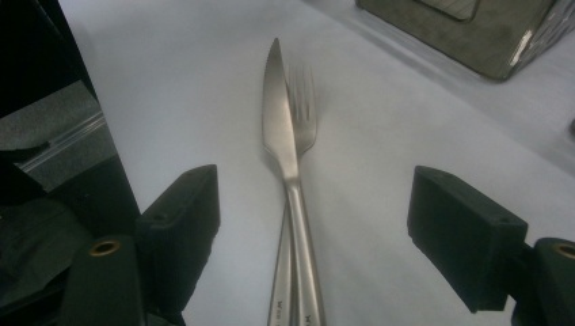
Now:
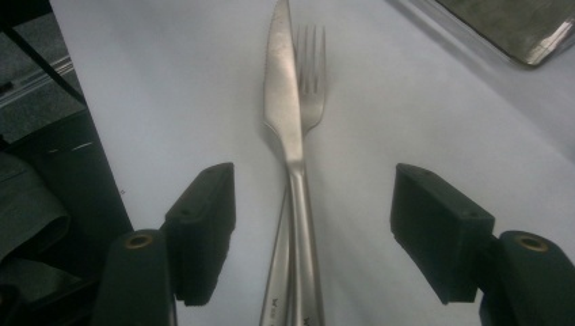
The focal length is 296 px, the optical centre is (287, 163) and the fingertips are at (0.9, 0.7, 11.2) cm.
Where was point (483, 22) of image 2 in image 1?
[452, 47]
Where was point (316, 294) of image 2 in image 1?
[317, 295]
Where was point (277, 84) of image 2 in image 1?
[273, 115]
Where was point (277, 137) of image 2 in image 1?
[275, 160]
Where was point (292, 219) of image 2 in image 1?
[291, 229]
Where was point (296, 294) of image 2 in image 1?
[298, 295]
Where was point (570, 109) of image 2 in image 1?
[540, 113]
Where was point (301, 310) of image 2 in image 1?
[303, 310]
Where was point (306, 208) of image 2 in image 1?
[303, 219]
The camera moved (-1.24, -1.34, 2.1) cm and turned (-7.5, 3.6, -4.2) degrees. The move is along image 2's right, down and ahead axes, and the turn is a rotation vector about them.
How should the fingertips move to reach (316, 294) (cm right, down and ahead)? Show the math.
Match in image 1: (317, 295)
Lens distortion: small
Without the rotation = (317, 295) rotated by (7.5, -3.6, 4.2) degrees = (289, 252)
Shift in y = 252 − 294 = -42 px
Pixels from centre = 252 − 163 = 89 px
Depth = (focal length × move down − pixels from centre × move ahead) / shift = (296 × (-1.34) − 89 × 2.1) / (-42) = (-396.64 − 186.9) / (-42) = -583.54 / (-42) = 13.9 cm
Right of the camera = (x − centre x) × depth / focal length = (316 − 287) × 13.9 / 296 = 1.4 cm
Down from the camera = (y − centre y) × depth / focal length = (294 − 163) × 13.9 / 296 = 6.2 cm
From the fingertips = (right, down, depth) − fingertips = (1.4, 6.2, 13.9) − (0.9, 0.7, 11.2) = (0.5, 5.5, 2.7) cm
Between the fingers? no
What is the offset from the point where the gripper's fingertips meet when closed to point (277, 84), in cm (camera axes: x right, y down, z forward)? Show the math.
Match in image 1: (273, 115)
Lens distortion: small
Without the rotation = (273, 115) rotated by (7.5, -3.6, 4.2) degrees = (259, 72)
Shift in x = 259 − 277 = -18 px
Pixels from centre = 259 − 287 = -28 px
Depth = (focal length × move right − pixels from centre × move ahead) / shift = (296 × (-1.24) − (-28) × 2.1) / (-18) = (-367.04 − (-58.8)) / (-18) = -308.24 / (-18) = 17.1 cm
Right of the camera = (x − centre x) × depth / focal length = (277 − 287) × 17.1 / 296 = -0.6 cm
Down from the camera = (y − centre y) × depth / focal length = (84 − 163) × 17.1 / 296 = -4.6 cm
From the fingertips = (right, down, depth) − fingertips = (-0.6, -4.6, 17.1) − (0.9, 0.7, 11.2) = (-1.5, -5.3, 5.9) cm
Between the fingers? no
